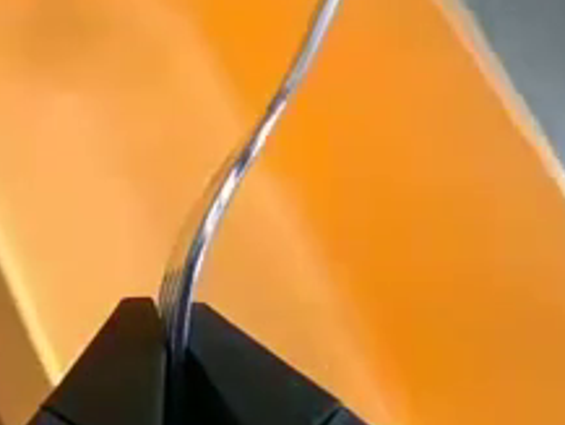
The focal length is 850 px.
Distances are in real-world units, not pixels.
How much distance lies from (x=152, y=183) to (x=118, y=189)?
0.038 ft

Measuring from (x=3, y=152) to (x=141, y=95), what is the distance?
52 mm

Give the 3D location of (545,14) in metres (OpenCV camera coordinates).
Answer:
(0.694, -0.544, 2.504)

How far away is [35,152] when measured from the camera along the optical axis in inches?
8.79

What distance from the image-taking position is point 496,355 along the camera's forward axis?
23.9 centimetres

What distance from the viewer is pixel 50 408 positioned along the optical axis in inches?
2.87

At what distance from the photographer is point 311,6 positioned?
250 millimetres

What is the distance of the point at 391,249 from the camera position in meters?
0.25

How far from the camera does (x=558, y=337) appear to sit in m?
0.23

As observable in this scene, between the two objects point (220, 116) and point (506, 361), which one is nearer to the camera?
point (506, 361)

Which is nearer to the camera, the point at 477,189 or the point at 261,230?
the point at 477,189

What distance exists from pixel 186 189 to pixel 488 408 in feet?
0.33

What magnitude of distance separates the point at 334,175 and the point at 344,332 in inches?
1.80

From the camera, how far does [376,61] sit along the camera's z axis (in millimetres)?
244

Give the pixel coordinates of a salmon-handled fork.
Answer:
[290,84]

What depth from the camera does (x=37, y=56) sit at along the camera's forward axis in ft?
0.78

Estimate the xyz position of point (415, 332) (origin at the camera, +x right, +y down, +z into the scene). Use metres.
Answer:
(0.035, 0.033, 0.252)
